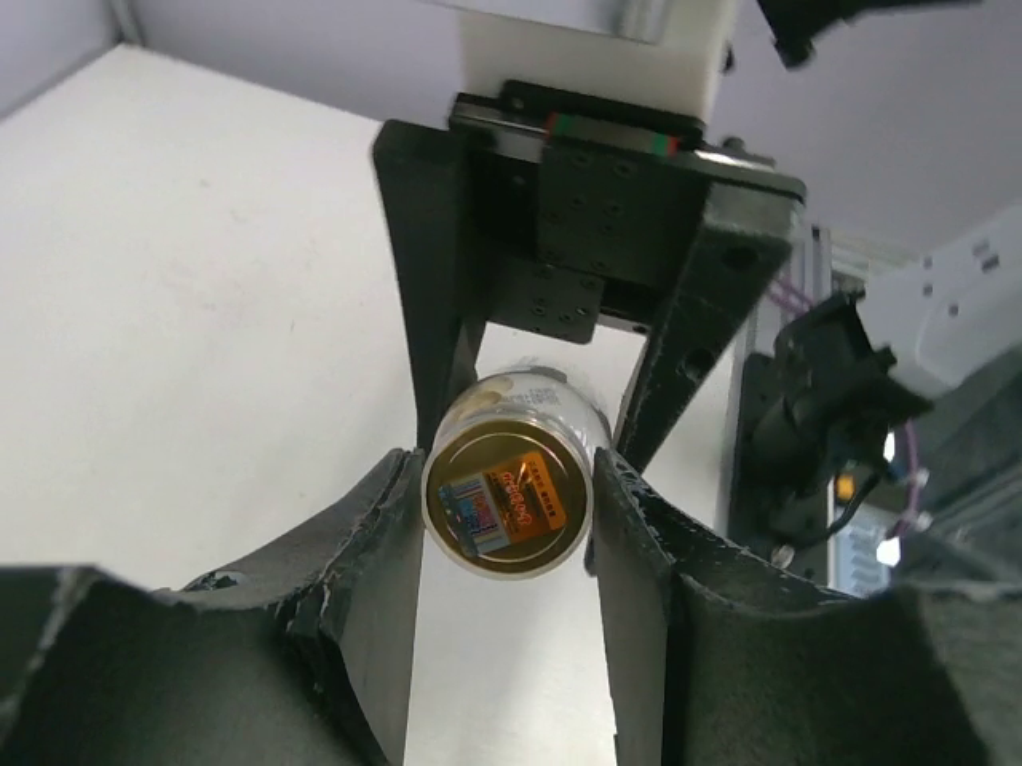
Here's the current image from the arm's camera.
object width the container (cm): 3.6
the container depth from viewpoint (cm): 13.9
